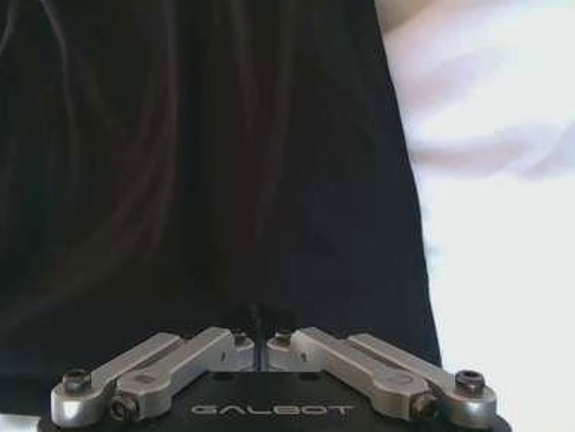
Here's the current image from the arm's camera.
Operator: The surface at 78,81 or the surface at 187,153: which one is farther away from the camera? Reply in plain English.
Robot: Of the surface at 78,81 and the surface at 187,153, the one with the larger depth is the surface at 78,81.
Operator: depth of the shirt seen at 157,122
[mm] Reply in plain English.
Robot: In camera coordinates, the shirt seen at 157,122 has a depth of 346 millimetres.
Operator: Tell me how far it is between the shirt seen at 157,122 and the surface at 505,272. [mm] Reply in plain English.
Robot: From the shirt seen at 157,122 to the surface at 505,272 it is 208 millimetres.
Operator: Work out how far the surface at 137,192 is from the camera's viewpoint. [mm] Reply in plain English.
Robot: The surface at 137,192 has a depth from the camera of 340 millimetres.
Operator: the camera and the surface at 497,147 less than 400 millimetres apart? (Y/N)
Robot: Y.
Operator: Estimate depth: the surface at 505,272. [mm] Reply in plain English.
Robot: The range from the camera to the surface at 505,272 is 251 millimetres.
